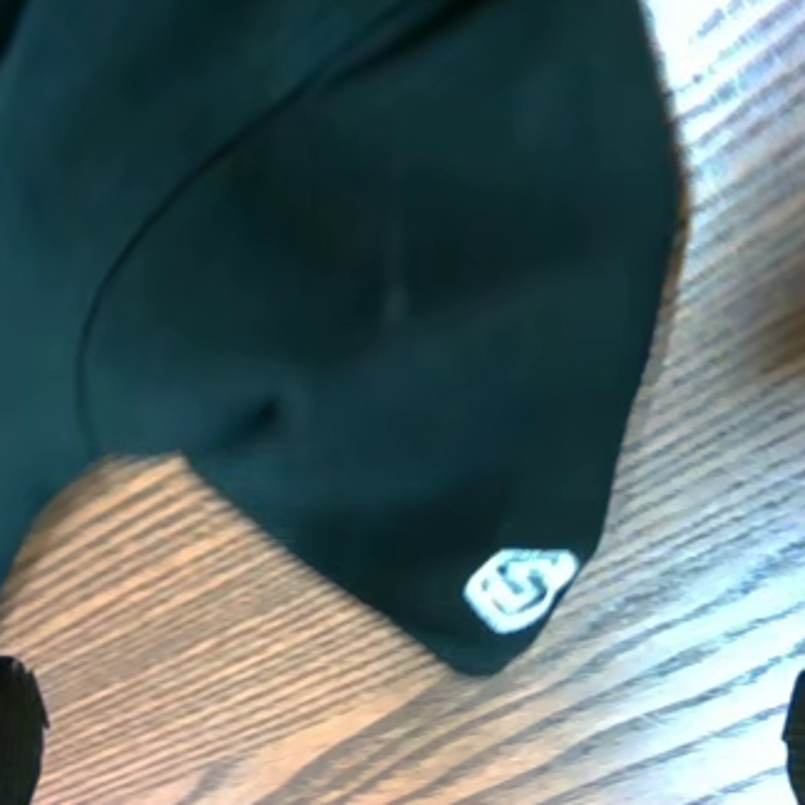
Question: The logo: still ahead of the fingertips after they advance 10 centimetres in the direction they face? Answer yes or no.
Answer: No.

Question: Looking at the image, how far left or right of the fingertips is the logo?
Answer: 2.2 centimetres right.

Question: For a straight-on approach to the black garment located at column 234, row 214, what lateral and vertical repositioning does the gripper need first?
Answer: 3.6 centimetres left / 4.0 centimetres up.

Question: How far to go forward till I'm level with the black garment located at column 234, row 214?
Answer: 8.9 centimetres.

